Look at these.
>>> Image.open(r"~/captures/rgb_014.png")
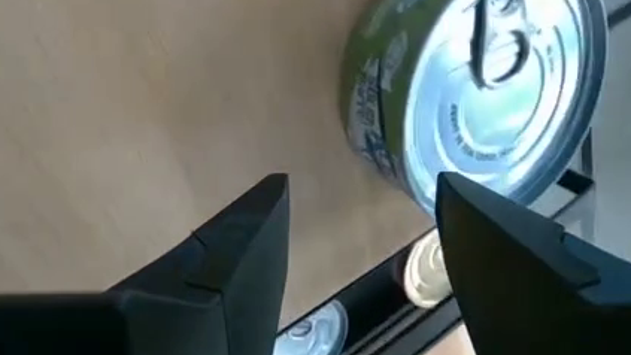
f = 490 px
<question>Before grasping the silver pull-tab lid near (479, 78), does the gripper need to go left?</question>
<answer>no</answer>
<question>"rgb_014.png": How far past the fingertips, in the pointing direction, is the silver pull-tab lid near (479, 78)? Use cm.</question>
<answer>3.7 centimetres</answer>
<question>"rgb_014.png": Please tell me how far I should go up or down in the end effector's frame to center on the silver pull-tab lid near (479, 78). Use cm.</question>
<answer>1.5 centimetres up</answer>
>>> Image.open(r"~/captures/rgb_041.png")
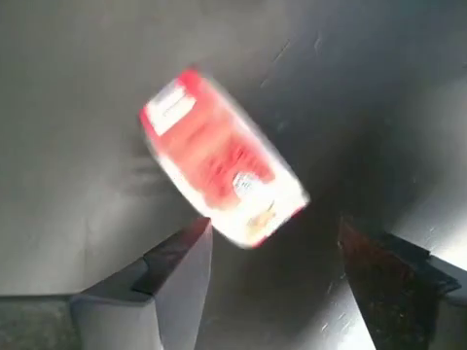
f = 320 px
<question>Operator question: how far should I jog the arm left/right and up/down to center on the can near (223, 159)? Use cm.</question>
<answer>2.0 centimetres left, then 2.0 centimetres up</answer>
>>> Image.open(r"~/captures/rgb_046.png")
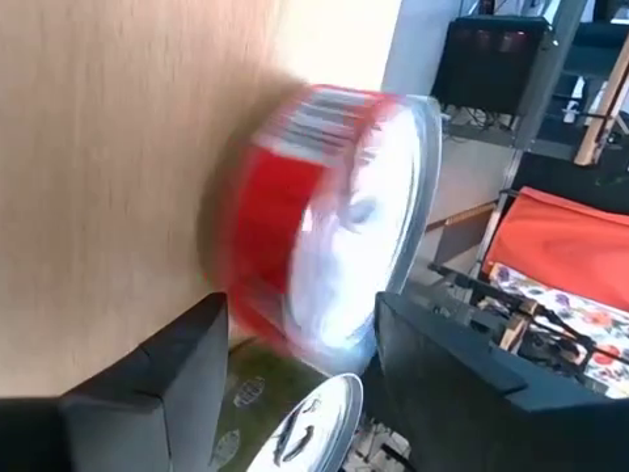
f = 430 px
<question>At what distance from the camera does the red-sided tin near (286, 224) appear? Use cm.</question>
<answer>10.6 centimetres</answer>
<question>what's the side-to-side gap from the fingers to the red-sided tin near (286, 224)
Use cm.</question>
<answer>0.6 centimetres left</answer>
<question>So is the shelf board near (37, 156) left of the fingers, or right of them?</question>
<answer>left</answer>
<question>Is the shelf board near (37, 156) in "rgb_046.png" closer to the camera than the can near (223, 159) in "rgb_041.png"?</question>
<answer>yes</answer>
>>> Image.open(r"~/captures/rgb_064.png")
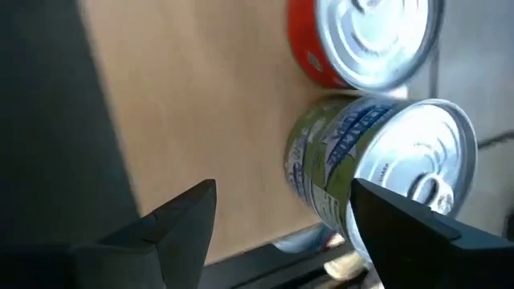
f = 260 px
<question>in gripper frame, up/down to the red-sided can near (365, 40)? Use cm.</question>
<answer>5.9 centimetres up</answer>
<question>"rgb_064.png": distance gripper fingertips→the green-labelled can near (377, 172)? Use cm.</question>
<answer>4.5 centimetres</answer>
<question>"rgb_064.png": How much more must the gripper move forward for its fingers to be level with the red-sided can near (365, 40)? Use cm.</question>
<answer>5.1 centimetres</answer>
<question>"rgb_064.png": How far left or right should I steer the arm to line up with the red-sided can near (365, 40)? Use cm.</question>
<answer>4.4 centimetres right</answer>
